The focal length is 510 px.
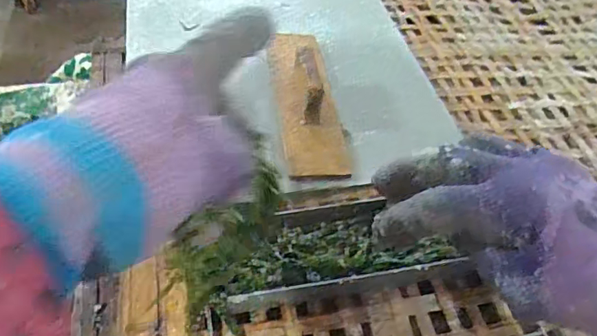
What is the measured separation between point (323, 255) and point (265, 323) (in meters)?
0.06

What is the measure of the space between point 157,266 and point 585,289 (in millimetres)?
245

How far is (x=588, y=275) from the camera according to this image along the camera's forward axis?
0.670ft

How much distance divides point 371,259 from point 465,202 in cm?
13.0

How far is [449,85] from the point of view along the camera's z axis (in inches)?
20.15

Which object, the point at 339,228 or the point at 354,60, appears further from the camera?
the point at 354,60

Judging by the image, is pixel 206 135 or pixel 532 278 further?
pixel 532 278

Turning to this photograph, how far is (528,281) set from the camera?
0.22 m

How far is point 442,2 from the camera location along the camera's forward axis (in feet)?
2.05

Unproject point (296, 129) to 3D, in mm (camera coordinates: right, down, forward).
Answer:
(-1, -31, 418)

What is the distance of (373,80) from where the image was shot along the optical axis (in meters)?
0.48

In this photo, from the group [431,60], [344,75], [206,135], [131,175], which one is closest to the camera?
[131,175]

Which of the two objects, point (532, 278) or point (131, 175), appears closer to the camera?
point (131, 175)

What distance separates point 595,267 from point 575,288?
0.01m

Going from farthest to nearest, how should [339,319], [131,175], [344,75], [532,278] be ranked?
[344,75], [339,319], [532,278], [131,175]

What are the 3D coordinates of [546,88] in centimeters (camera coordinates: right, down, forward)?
(25.7, -8.2, 52.8)

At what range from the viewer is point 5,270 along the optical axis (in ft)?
0.45

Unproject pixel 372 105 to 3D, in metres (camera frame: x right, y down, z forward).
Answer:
(0.067, -0.056, 0.459)

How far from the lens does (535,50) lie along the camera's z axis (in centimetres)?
57.8

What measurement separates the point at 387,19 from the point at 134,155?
18.24 inches

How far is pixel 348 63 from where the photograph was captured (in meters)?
0.50

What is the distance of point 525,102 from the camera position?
50.8 centimetres

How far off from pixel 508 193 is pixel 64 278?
0.17 meters
